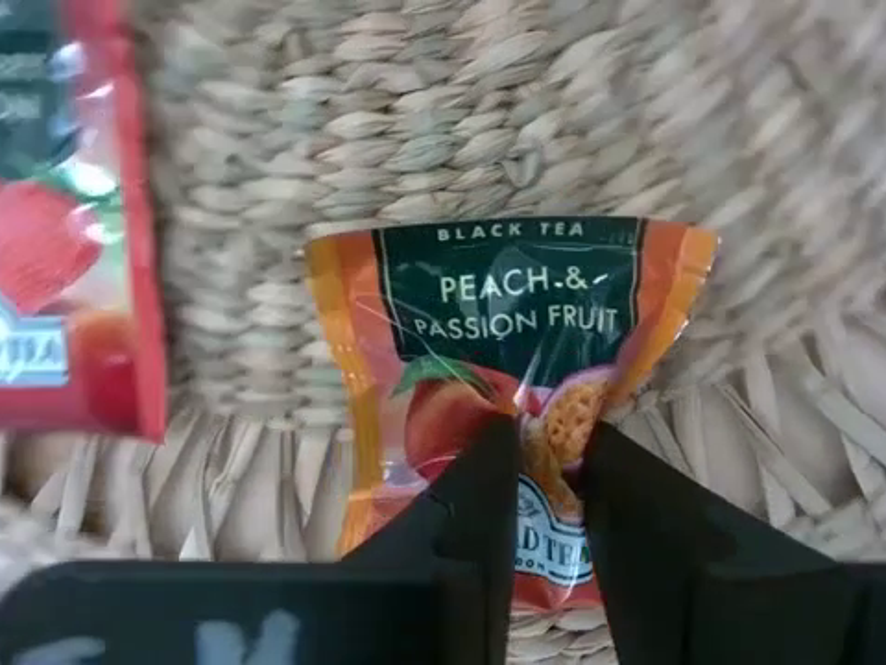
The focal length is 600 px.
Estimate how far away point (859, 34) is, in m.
0.096
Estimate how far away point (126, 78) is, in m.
0.098
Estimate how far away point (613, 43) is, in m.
0.097
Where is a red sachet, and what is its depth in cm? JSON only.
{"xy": [10, 241], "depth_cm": 10.0}
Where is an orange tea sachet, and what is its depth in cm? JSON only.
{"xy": [517, 296], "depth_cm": 9.3}
